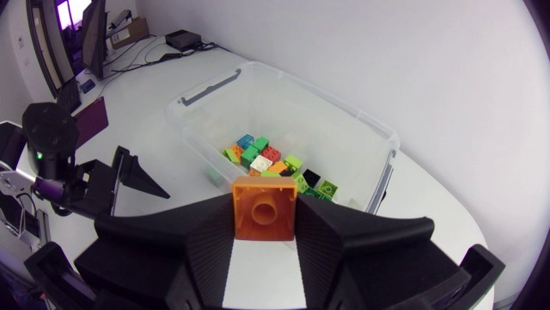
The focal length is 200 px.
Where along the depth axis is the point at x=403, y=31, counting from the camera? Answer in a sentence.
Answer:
Seen from the camera, the point at x=403, y=31 lies at a depth of 29.4 centimetres.
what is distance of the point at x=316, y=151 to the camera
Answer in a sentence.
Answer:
From where the picture was taken, the point at x=316, y=151 is about 33.7 centimetres away.
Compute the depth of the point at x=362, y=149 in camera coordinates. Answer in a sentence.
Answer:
The point at x=362, y=149 has a depth from the camera of 27.3 centimetres.
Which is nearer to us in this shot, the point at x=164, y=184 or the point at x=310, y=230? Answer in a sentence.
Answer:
The point at x=164, y=184 and the point at x=310, y=230 differ in depth, and the closer of them is the point at x=310, y=230.
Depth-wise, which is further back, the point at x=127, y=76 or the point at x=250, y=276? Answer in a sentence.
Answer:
Of the two, the point at x=127, y=76 and the point at x=250, y=276, the farther is the point at x=127, y=76.
